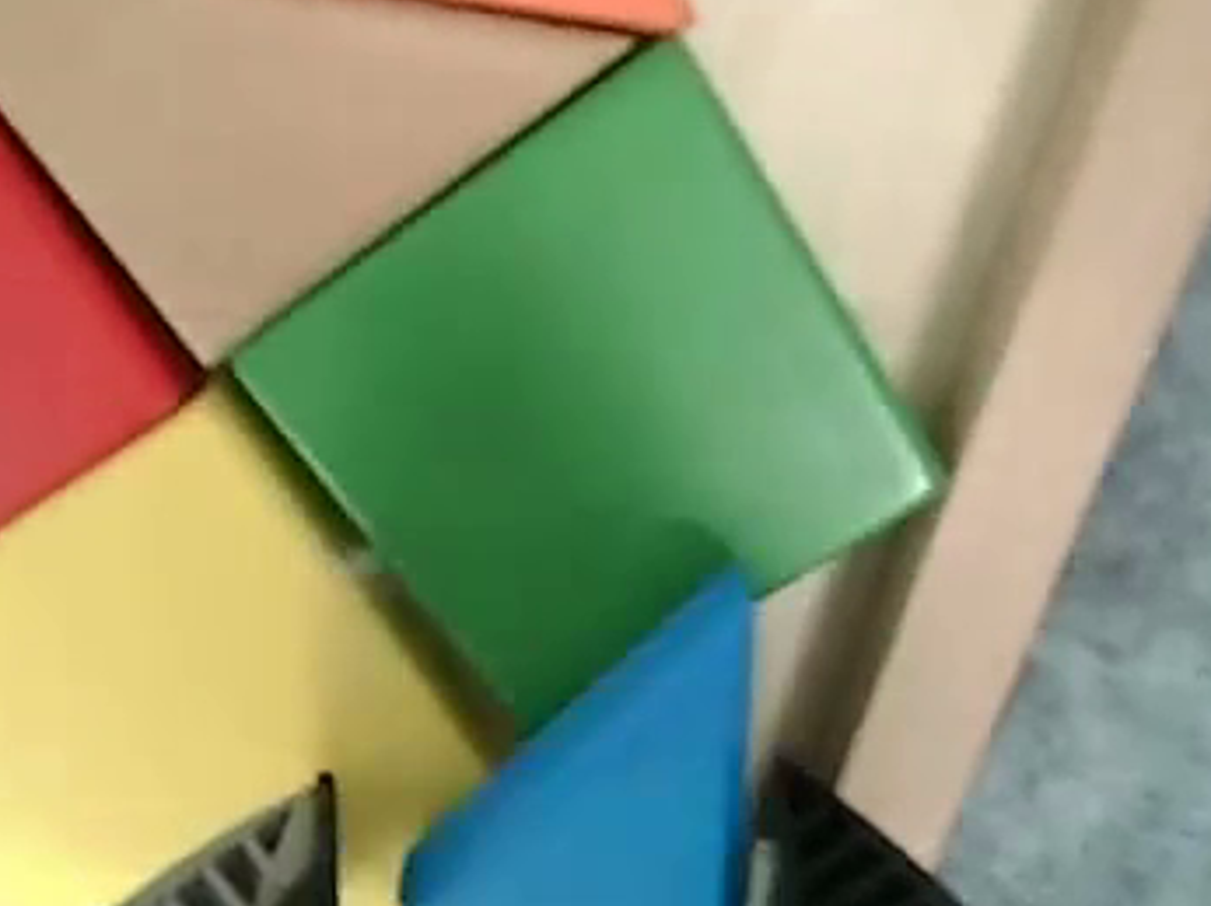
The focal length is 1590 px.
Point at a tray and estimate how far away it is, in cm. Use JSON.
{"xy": [1076, 386], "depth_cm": 9.9}
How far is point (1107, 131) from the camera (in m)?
0.093
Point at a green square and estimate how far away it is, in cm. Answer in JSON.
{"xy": [565, 372], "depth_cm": 9.7}
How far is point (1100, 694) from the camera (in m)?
0.116
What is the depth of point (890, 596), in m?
0.107
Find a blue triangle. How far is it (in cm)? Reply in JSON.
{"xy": [603, 844], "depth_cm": 10.3}
